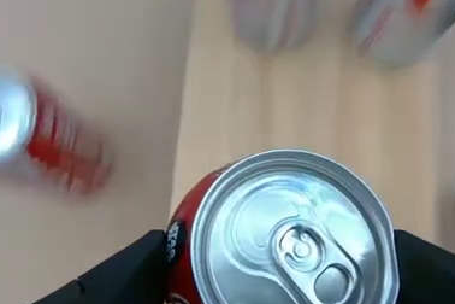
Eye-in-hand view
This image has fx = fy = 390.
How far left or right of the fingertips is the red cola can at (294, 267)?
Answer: Right 0.002 metres.
